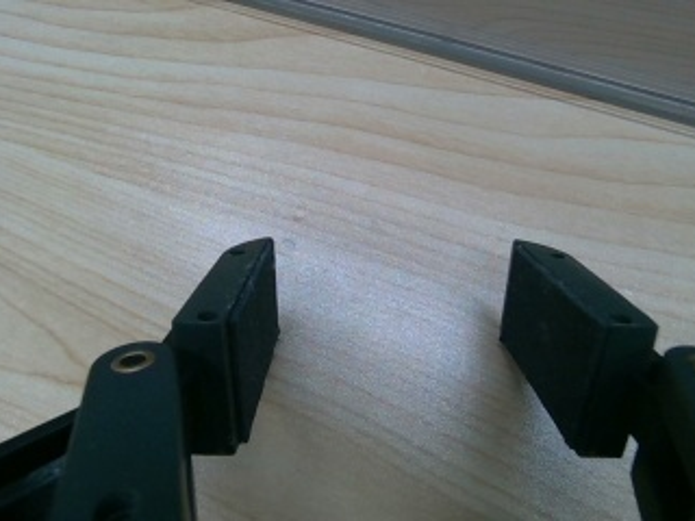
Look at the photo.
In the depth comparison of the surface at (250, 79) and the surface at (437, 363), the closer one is the surface at (437, 363).
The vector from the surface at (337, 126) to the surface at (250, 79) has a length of 4 centimetres.
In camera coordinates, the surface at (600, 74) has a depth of 16 centimetres.
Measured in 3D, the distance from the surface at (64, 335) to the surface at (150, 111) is 7 centimetres.
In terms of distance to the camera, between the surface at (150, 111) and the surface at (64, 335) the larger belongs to the surface at (150, 111).
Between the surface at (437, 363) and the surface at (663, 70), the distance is 13 centimetres.
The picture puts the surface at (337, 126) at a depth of 14 centimetres.
